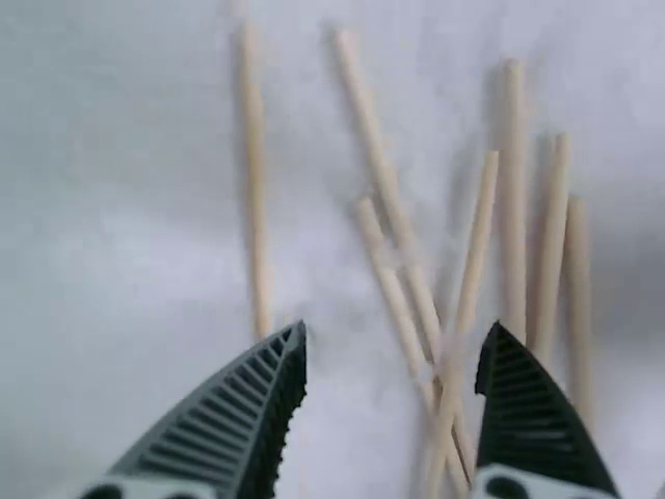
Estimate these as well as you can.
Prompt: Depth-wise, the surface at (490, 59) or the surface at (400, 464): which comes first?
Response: The surface at (490, 59).

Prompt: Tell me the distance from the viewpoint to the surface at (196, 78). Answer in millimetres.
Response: 138 millimeters.

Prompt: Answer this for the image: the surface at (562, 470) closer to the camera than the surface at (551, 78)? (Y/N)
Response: Y.

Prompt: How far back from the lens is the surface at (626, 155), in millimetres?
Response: 145 millimeters.

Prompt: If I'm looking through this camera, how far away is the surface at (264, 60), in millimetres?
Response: 136 millimeters.

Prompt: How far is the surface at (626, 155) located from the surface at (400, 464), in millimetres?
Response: 139 millimeters.

